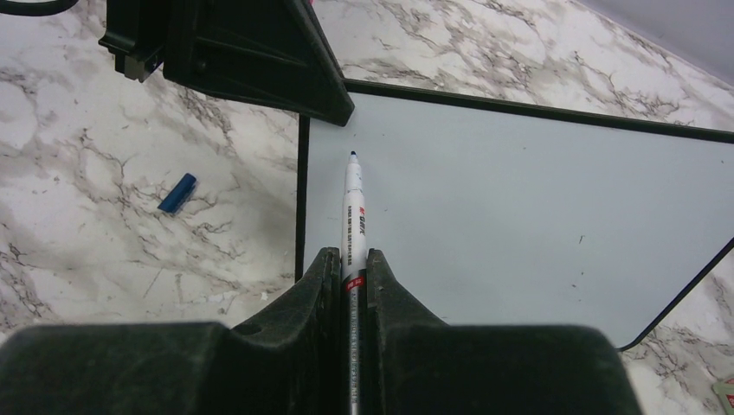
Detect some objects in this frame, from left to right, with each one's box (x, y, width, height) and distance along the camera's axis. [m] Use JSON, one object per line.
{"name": "blue pen cap", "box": [158, 173, 38, 41], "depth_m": 0.340}
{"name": "whiteboard", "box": [304, 93, 430, 254], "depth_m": 0.239}

